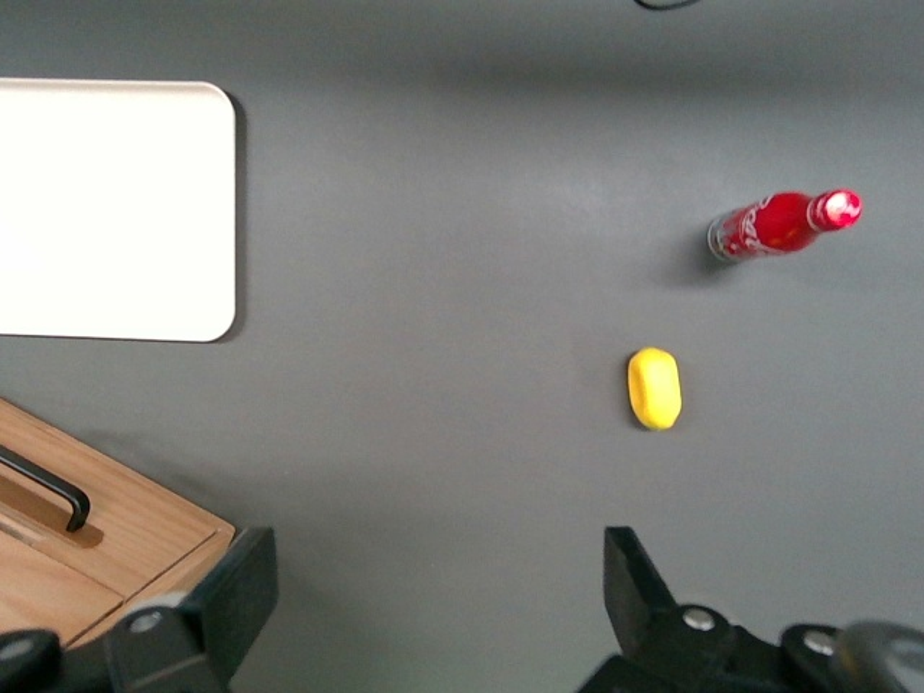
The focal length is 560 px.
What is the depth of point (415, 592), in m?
0.604
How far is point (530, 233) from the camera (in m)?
0.564
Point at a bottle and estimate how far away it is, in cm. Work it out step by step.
Location: (784, 223)
Endpoints: (775, 194), (794, 250)
Apparent size = √((794 − 775)² + (250 − 194)²) = 59 px
True size ≈ 4.8 cm
Distance from the camera = focal length × true size / apparent size = 560 × 4.8 / 59 = 45.6 cm
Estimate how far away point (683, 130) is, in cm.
55.0
